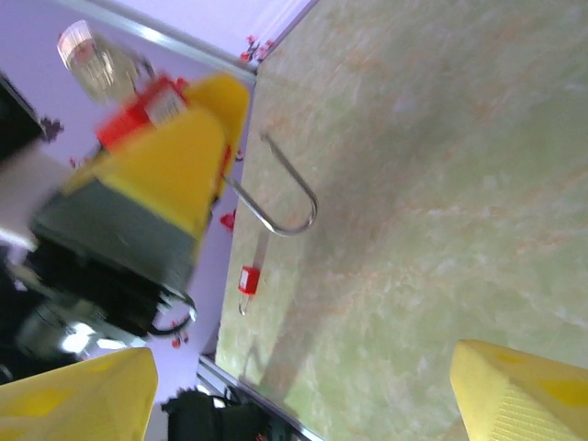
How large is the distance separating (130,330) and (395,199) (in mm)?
314

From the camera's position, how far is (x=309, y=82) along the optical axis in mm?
635

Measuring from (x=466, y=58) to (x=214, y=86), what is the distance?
305 millimetres

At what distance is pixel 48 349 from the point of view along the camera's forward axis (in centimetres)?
15.6

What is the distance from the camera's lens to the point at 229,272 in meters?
0.777

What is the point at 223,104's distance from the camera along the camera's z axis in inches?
5.94

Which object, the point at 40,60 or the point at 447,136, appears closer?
the point at 447,136

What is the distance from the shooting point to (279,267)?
590 millimetres

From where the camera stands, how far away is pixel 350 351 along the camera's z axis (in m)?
0.410

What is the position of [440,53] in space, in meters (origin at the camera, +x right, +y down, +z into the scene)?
(0.155, -0.181, 0.383)

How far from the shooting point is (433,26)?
0.401 meters

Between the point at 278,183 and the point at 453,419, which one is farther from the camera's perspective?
the point at 278,183

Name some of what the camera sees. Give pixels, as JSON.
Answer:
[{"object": "wire shackle", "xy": [292, 214]}]

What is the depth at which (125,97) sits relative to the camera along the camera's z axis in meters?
0.134

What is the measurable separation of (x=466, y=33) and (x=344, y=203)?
0.231m

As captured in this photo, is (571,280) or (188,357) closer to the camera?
(571,280)

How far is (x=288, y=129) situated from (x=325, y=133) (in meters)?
0.135

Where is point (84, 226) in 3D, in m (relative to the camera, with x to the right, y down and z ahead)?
(-0.072, 0.002, 0.120)
